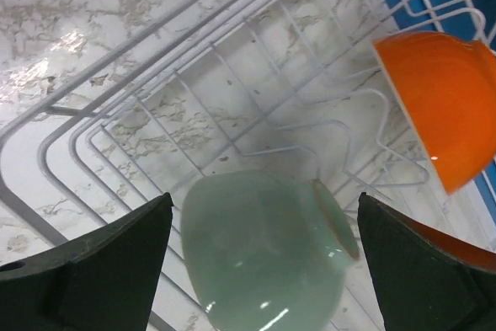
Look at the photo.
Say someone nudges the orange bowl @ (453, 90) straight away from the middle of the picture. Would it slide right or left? Right.
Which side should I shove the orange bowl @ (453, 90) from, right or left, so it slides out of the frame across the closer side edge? Left.
